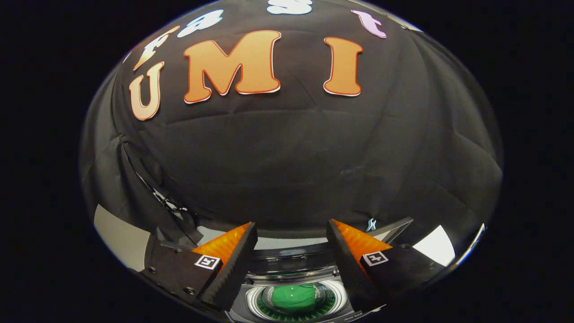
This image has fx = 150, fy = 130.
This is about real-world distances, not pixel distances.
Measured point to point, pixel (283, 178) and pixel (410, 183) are 791 mm apart.
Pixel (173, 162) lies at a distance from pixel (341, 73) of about 915 mm.
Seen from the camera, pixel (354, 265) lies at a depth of 66 mm.
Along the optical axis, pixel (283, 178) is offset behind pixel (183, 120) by 225 mm.
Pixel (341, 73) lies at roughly 426 mm from the camera.
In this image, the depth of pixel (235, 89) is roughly 437 mm.
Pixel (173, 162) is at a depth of 597 mm.
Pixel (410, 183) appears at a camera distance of 696 mm.
